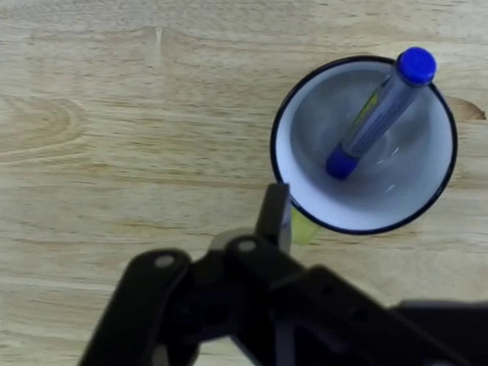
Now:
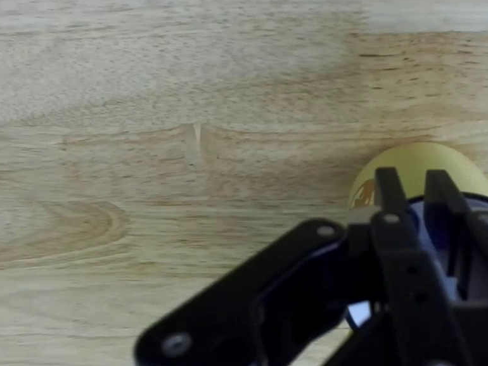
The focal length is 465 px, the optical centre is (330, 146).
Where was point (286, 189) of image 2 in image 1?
[237, 96]
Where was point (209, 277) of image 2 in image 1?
[158, 183]
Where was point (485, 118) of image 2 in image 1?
[417, 39]
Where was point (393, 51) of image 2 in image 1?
out of view
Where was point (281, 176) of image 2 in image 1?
[233, 84]
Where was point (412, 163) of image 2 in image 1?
hidden
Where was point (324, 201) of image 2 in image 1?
[271, 111]
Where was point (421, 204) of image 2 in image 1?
moved
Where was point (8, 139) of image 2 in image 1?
out of view
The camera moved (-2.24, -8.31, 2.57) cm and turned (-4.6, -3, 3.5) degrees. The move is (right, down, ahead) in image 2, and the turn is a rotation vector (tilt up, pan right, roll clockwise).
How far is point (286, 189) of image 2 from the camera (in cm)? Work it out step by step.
In image 1: (237, 96)
Lens distortion: small
With the camera's turn undone = (237, 96) rotated by (4.6, 3, -3.5) degrees = (257, 64)
Parallax in y = 64 - 189 = -125 px
Pixels from centre = 64 - 146 = -82 px
Depth = (focal length · move down - pixels from centre · move ahead) / parallax = (465 · (-8.31) - (-82) · 2.57) / (-125) = (-3864.15 - (-210.74)) / (-125) = -3653.41 / (-125) = 29.2 cm
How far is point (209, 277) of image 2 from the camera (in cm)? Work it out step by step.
In image 1: (158, 183)
Lens distortion: small
With the camera's turn undone = (158, 183) rotated by (4.6, 3, -3.5) degrees = (187, 155)
Parallax in y = 155 - 277 = -122 px
Pixels from centre = 155 - 146 = 9 px
Depth = (focal length · move down - pixels from centre · move ahead) / parallax = (465 · (-8.31) - 9 · 2.57) / (-122) = (-3864.15 - 23.13) / (-122) = -3887.28 / (-122) = 31.9 cm
